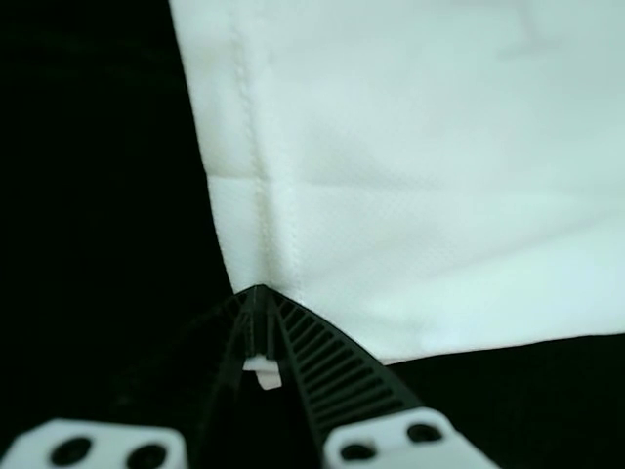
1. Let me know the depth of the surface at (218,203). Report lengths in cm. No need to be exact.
Approx. 13 cm
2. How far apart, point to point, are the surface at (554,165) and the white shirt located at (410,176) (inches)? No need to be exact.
Approx. 2 in
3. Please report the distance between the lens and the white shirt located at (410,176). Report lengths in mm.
Approx. 138 mm
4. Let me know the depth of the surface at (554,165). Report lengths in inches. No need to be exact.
Approx. 6 in
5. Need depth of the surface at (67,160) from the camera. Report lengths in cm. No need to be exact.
Approx. 13 cm
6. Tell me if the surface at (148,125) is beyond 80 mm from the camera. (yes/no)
Yes
